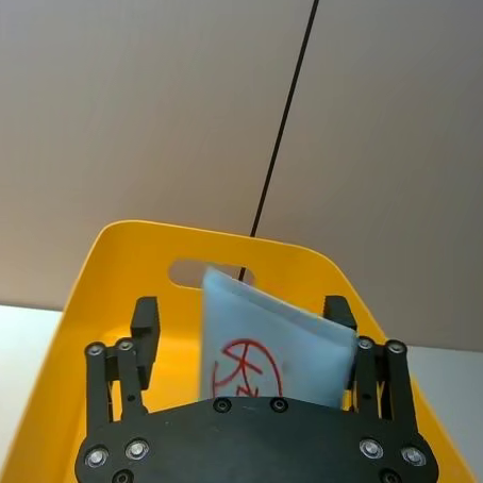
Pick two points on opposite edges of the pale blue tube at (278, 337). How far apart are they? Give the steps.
Real size: about 5.6 cm
Opposite edges: (201, 333), (353, 342)
Apparent size = sqrt((353 - 201)^2 + (342 - 333)^2) = 152 px
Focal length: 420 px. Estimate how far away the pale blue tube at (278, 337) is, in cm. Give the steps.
Depth = focal length * real size / apparent size = 420 * 5.6 / 152 = 15.5 cm
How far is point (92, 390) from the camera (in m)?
0.134
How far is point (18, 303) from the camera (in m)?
0.407
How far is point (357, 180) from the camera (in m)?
0.386
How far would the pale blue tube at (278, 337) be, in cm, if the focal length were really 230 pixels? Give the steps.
Depth = focal length * real size / apparent size = 230 * 5.6 / 152 = 8.5 cm
